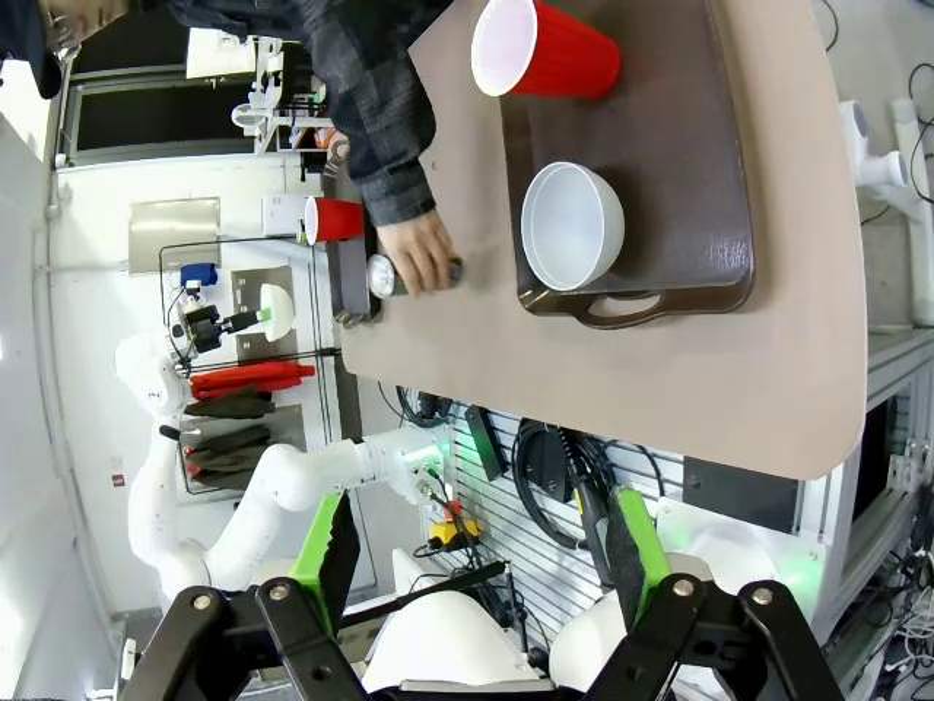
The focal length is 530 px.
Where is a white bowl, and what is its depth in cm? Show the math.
Location: (572, 225)
Opposite edges: (572, 162), (572, 289)
Span in the image = 289 - 162 = 127 px
True span: about 11.3 cm
Distance from the camera = focal length * true span / span in the image = 530 * 11.3 / 127 = 47.2 cm
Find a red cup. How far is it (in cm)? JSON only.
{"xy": [543, 48], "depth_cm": 35.5}
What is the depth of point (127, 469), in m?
3.75
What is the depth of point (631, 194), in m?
0.44
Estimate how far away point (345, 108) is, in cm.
53.3
